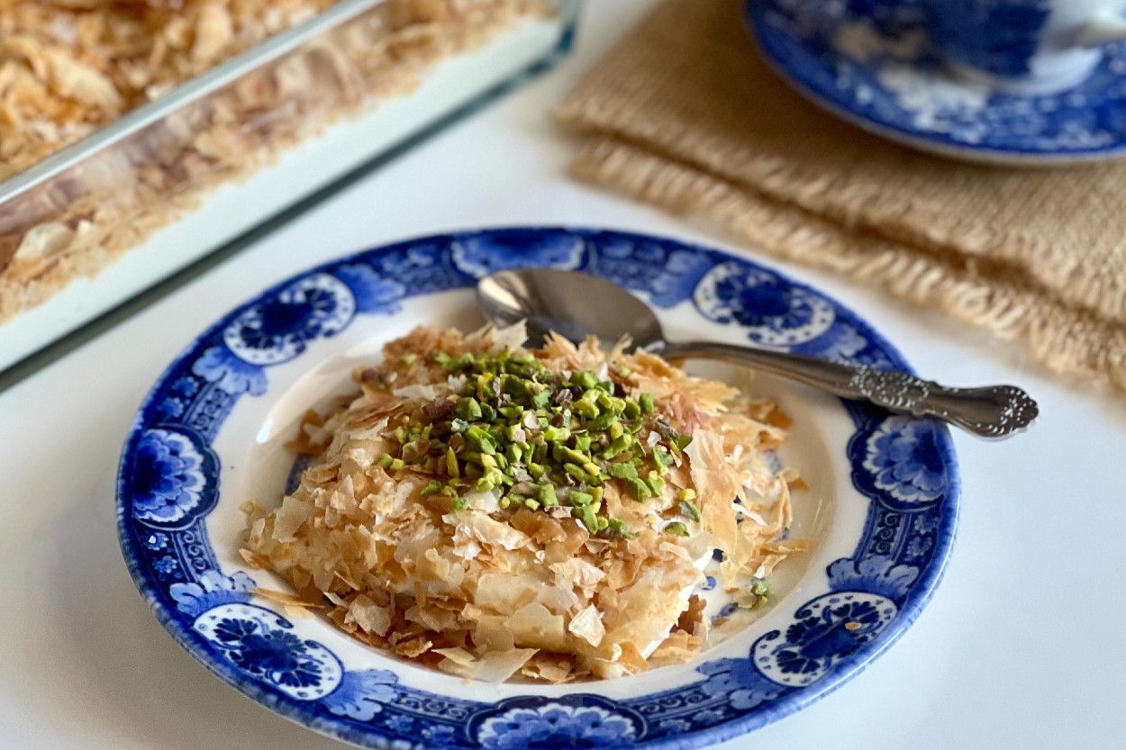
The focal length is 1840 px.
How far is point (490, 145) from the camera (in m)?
0.543
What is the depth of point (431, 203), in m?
0.517
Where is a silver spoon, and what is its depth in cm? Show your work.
Position in the image: (640, 322)
Endpoints: (477, 286), (1027, 421)
Size in the image = sqrt((1027 - 477)^2 + (421 - 286)^2) = 566 px
Physical size: about 13.2 cm
Distance = focal length * physical size / size in the image = 1840 * 13.2 / 566 = 42.9 cm
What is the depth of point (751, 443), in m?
0.404
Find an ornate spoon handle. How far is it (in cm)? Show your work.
Position in the image: (881, 389)
Endpoints: (651, 348), (1032, 419)
Size in the image = sqrt((1032 - 651)^2 + (419 - 348)^2) = 388 px
Physical size: about 8.5 cm
Distance = focal length * physical size / size in the image = 1840 * 8.5 / 388 = 40.3 cm
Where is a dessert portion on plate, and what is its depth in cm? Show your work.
Position in the image: (531, 506)
Endpoints: (247, 515), (787, 501)
Size in the image = sqrt((787 - 247)^2 + (515 - 501)^2) = 540 px
Physical size: about 10.8 cm
Distance = focal length * physical size / size in the image = 1840 * 10.8 / 540 = 36.8 cm
